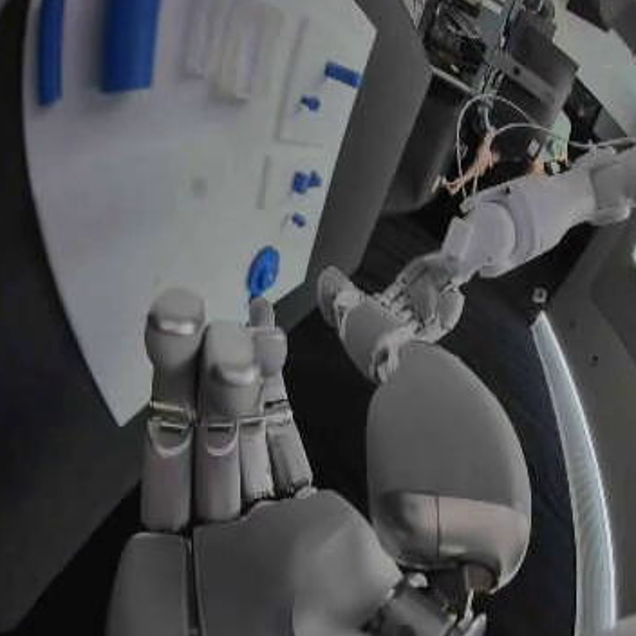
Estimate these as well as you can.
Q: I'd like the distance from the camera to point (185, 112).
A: Roughly 142 mm.
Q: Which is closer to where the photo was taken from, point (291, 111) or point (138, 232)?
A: Point (138, 232).
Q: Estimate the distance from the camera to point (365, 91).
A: Roughly 328 mm.
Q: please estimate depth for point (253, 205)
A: Roughly 264 mm.
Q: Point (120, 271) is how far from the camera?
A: Roughly 149 mm.
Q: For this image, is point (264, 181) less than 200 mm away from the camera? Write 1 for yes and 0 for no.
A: 0
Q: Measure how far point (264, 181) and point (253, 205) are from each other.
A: Roughly 25 mm.
